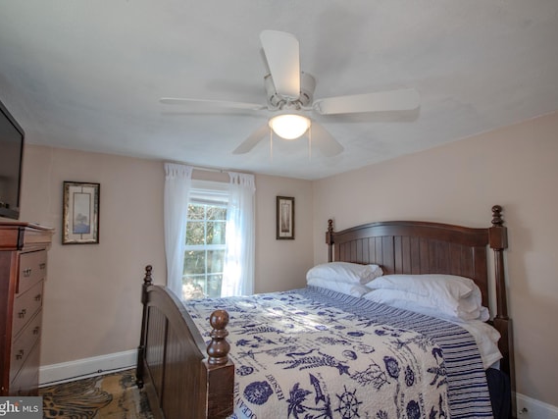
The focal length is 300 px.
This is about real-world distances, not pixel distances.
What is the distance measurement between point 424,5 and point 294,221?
3.39 metres

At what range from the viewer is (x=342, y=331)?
76.7 inches

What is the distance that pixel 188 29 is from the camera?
127 centimetres

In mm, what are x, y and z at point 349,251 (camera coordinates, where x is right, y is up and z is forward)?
(897, -534, 3711)

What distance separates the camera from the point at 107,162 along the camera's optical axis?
3210 millimetres

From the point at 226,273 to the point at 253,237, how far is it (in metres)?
0.57

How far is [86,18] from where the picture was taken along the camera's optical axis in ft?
3.98

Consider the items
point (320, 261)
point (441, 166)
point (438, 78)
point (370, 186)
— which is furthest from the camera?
point (320, 261)

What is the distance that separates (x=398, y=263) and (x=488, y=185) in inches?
43.5

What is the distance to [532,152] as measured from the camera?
2177 mm

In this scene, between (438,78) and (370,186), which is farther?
(370,186)

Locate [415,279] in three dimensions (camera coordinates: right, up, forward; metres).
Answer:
(1.15, -0.59, 2.45)

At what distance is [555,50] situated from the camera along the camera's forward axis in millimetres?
1361

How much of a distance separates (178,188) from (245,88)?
2.04 m

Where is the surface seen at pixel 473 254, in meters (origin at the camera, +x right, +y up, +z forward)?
(1.63, -0.38, 2.43)

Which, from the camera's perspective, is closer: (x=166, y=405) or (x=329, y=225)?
(x=166, y=405)

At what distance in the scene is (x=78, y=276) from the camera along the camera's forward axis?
9.93 ft

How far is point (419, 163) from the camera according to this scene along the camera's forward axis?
2.99m

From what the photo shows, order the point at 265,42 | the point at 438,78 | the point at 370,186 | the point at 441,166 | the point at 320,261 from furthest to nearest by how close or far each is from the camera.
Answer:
the point at 320,261 → the point at 370,186 → the point at 441,166 → the point at 438,78 → the point at 265,42

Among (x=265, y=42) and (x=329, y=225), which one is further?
(x=329, y=225)

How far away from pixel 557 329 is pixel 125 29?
3134mm

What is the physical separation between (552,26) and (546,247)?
157 centimetres

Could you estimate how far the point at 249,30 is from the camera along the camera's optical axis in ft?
4.18
